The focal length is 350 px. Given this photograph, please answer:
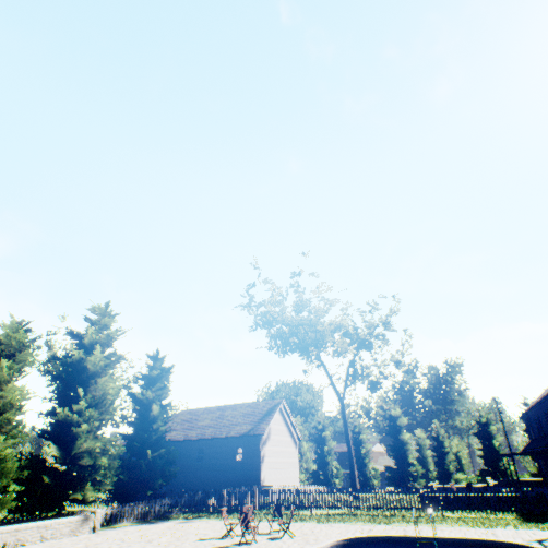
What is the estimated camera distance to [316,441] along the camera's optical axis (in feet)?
167

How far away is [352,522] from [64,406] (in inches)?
727

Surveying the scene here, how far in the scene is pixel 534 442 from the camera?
1220 inches

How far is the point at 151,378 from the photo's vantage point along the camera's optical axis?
1132 inches

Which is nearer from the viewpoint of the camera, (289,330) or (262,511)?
(262,511)

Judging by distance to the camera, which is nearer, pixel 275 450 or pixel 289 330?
pixel 289 330

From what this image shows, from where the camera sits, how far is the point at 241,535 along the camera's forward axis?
15.0 meters

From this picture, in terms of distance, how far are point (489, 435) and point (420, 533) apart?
1431 inches

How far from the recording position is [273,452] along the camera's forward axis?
37.7 m

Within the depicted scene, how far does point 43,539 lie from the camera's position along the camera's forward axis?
15212 mm

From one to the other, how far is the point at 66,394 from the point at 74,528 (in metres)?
7.73

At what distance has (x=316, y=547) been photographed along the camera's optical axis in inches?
476

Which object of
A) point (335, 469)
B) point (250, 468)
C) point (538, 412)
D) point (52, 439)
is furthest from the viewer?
point (335, 469)

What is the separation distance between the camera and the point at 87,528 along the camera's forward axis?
55.9 ft

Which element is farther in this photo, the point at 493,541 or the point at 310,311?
the point at 310,311

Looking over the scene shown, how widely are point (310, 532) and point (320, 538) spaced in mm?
1712

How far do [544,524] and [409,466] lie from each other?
33561 mm

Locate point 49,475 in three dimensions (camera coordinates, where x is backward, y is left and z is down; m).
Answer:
(-18.75, 12.32, 11.22)

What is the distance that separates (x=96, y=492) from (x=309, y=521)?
483 inches

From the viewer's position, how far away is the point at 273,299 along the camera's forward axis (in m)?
36.2

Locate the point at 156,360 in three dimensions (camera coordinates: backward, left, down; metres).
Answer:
(-30.12, 10.19, 7.80)

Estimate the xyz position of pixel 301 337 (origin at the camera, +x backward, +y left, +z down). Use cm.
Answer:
(-4104, -333, 793)

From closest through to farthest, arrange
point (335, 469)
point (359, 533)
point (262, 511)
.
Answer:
point (359, 533), point (262, 511), point (335, 469)
